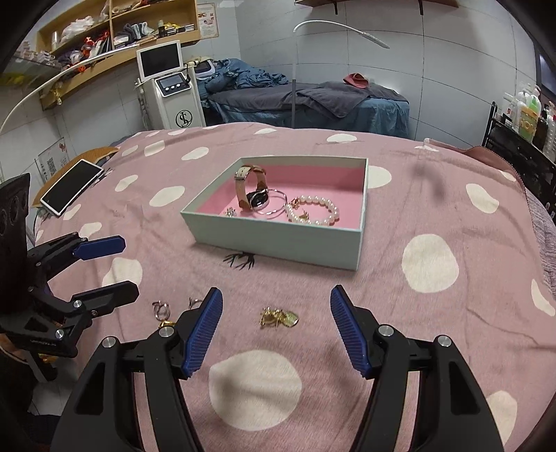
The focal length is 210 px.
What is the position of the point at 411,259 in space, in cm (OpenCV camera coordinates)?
(12.9, 2.5, 17.6)

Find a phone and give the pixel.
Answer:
[71, 190]

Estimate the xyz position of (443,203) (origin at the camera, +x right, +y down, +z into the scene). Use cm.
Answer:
(22.4, -4.2, 22.2)

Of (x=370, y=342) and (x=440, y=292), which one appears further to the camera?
(x=440, y=292)

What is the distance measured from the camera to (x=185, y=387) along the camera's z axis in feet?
0.40

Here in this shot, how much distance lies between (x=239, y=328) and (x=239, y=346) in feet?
0.06

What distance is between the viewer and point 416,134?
1.05 m

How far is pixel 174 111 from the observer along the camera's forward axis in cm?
118.9

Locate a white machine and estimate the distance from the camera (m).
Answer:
(173,94), 1.111 m

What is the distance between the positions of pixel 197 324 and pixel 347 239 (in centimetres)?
12.7

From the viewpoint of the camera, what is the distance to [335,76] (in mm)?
1291

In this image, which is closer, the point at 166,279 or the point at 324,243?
the point at 324,243

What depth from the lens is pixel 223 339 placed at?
15.6 cm

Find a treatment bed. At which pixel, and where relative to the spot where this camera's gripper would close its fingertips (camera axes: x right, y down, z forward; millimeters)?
[306,101], offset (124, -619, 668)

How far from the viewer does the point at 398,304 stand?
150 mm

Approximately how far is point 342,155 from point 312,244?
257 mm

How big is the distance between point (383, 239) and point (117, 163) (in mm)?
768

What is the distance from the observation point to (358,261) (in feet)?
0.58

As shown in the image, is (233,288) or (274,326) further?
(233,288)

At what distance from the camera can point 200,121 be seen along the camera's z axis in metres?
1.38
